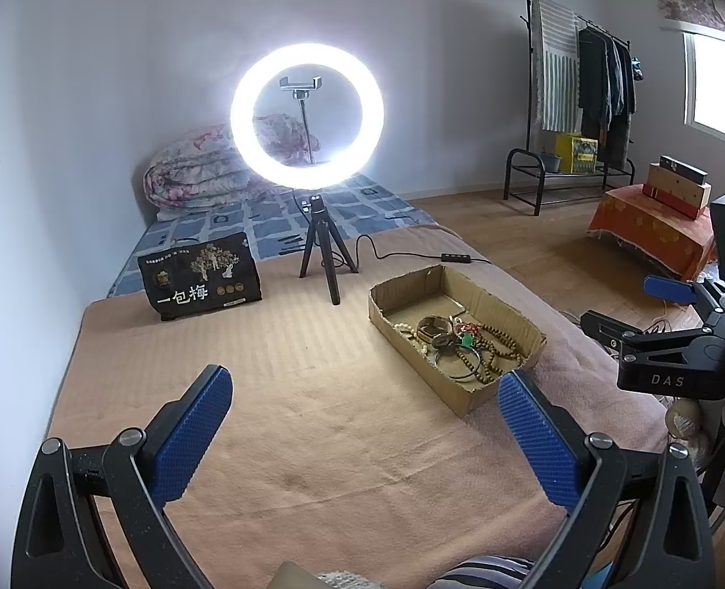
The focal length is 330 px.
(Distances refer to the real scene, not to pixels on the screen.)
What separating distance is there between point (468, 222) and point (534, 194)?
81.5cm

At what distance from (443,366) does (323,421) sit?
0.192m

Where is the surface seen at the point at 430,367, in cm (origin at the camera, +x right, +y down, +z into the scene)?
(8.7, 9.4, 40.9)

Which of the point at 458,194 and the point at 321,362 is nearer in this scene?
the point at 321,362

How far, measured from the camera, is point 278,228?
99.3cm

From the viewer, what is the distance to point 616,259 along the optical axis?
1.332m

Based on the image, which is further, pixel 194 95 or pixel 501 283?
pixel 194 95

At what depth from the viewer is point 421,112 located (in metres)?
1.776

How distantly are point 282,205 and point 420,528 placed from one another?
112.8 cm

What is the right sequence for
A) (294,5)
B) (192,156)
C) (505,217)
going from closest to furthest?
(192,156) → (294,5) → (505,217)

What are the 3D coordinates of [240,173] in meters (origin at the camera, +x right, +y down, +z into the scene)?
(-0.496, -0.485, 1.191)

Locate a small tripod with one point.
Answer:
(324, 261)

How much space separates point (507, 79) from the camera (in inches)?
70.55

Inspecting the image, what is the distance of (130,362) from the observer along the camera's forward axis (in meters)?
0.484

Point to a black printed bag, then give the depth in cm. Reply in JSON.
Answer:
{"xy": [200, 277], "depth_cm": 58.1}

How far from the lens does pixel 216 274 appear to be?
0.590 m

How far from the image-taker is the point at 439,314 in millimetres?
567

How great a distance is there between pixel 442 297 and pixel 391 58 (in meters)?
1.649

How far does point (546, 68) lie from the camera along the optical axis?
1.423m

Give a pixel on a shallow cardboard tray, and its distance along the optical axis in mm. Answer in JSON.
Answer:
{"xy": [509, 314], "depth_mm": 482}
